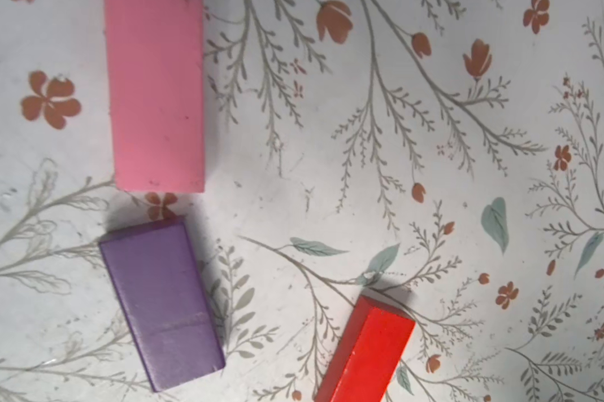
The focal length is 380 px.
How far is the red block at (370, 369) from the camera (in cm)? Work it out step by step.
Actual span: about 3.2 cm
Edges: (334, 353), (392, 379)
Span in pixels = sqrt((392 - 334)^2 + (379 - 353)^2) = 64 px
Distance from the camera = focal length * actual span / span in pixels = 380 * 3.2 / 64 = 19.0 cm
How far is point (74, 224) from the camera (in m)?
0.136
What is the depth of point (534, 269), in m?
0.235
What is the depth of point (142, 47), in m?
0.118
